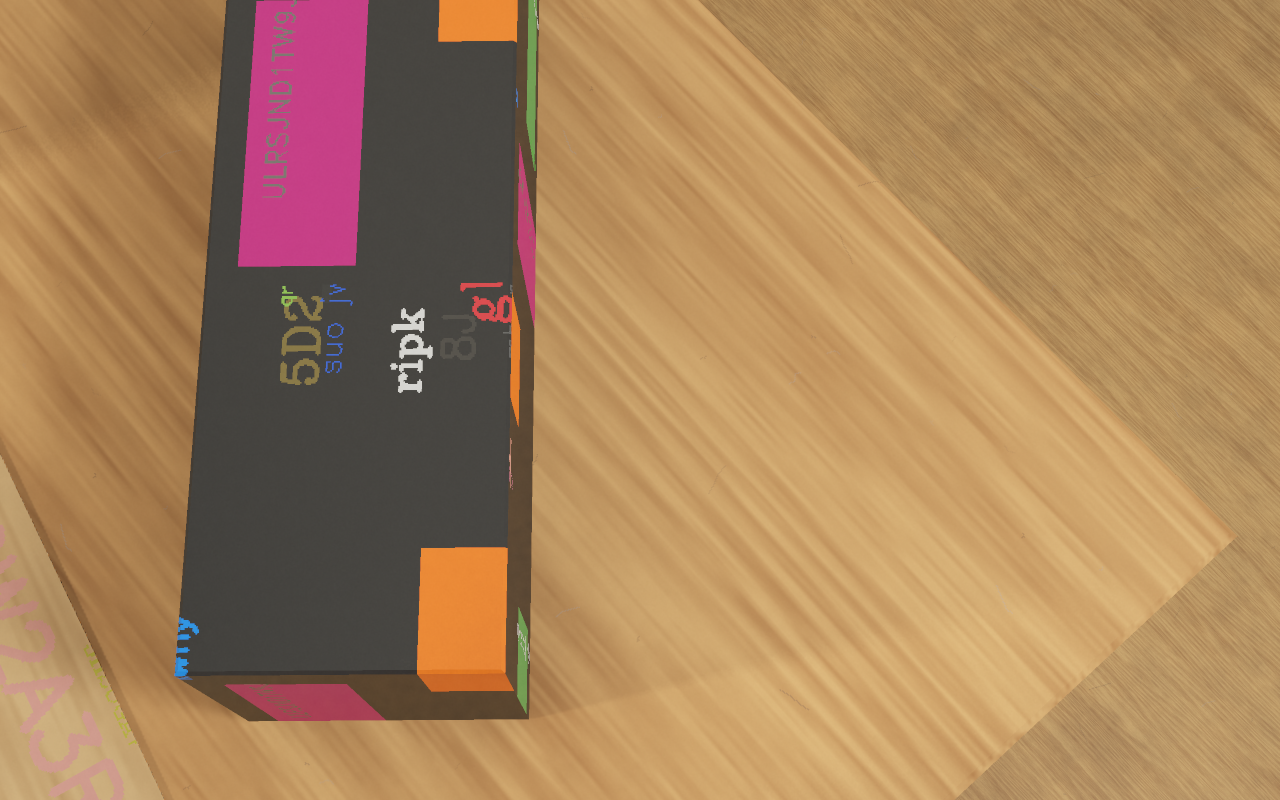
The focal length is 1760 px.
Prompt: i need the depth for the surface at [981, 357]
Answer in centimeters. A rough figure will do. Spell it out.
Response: forty-seven centimetres

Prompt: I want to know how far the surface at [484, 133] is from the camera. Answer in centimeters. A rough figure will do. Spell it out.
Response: forty-one centimetres

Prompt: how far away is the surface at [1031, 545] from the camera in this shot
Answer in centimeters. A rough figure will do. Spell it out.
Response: forty-five centimetres

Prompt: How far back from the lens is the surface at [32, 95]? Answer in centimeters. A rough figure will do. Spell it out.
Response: forty-nine centimetres

